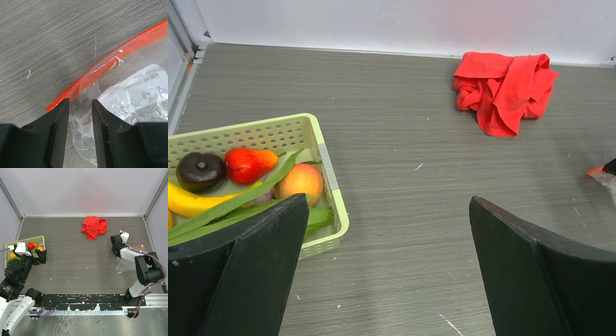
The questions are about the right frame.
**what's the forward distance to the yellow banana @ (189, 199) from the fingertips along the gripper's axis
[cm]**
Around 12.4 cm to go.

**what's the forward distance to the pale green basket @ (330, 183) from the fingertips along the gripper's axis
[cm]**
Around 14.0 cm to go.

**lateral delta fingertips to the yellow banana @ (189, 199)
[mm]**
For the yellow banana @ (189, 199): 279 mm left.

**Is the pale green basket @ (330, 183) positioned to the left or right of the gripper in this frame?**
Left!

